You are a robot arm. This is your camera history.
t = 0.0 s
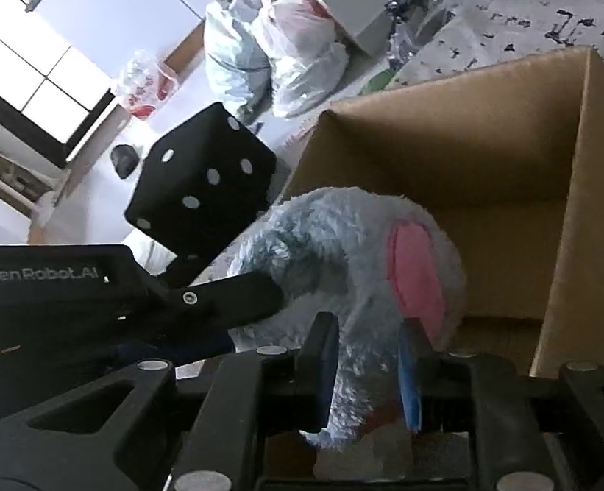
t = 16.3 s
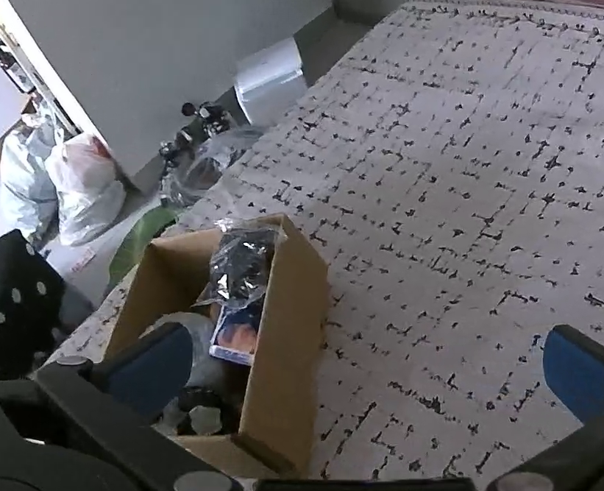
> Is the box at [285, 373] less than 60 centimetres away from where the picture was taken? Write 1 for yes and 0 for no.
1
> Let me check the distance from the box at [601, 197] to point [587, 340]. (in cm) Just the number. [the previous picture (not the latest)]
4.7
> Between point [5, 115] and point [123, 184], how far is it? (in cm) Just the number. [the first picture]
112.2
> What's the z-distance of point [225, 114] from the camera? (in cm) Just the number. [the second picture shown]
149.6
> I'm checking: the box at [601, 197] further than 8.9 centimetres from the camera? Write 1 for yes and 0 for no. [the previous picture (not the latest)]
1
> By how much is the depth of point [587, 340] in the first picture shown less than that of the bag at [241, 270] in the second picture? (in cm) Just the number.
26.9
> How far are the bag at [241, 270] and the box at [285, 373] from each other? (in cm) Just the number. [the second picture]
8.5
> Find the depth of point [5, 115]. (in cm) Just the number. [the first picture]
264.1
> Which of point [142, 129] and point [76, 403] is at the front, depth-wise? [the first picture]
point [76, 403]
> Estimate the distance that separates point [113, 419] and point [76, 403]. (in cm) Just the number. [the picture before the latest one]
1.1
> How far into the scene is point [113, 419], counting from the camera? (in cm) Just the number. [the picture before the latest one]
7.4
